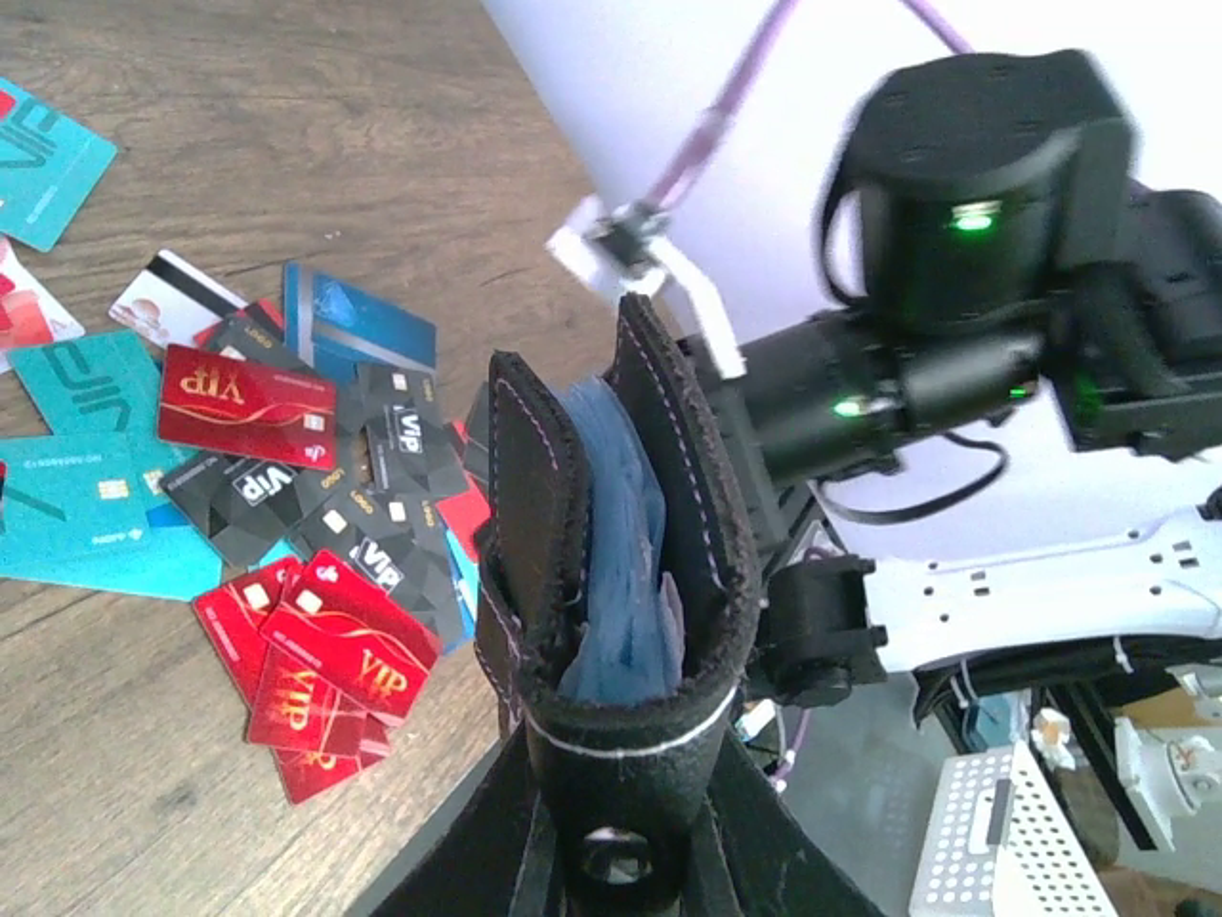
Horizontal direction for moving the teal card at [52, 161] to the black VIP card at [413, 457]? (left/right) right
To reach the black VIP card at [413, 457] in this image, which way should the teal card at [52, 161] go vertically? down
